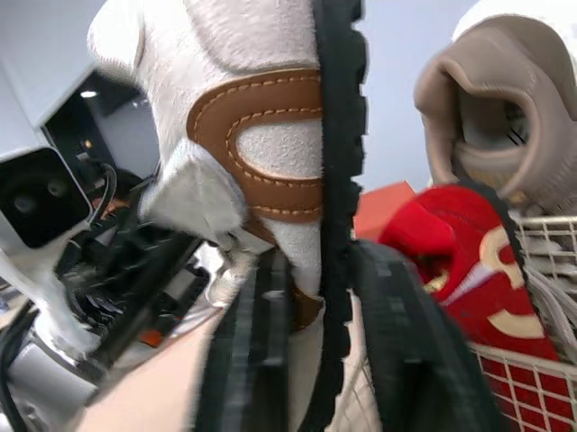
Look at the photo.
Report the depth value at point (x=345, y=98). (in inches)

3 in

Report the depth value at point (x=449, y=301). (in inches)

7 in

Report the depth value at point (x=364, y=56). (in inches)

3 in

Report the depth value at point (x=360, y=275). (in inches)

3 in

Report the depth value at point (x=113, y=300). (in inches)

6 in

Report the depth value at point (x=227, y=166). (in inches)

3 in

